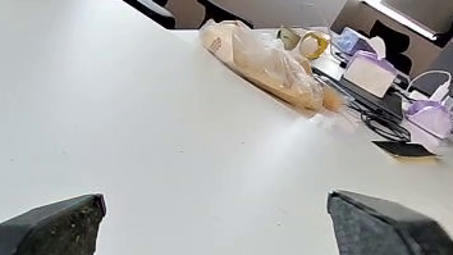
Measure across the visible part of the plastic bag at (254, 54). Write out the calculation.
Real span ~ 24.7 cm
Edge pixels: (205, 24), (336, 105)
Span in the image = sqrt((336 - 205)**2 + (105 - 24)**2) = 154 px
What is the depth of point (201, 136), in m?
0.338
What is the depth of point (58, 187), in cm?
21.1
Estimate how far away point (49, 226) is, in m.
0.073
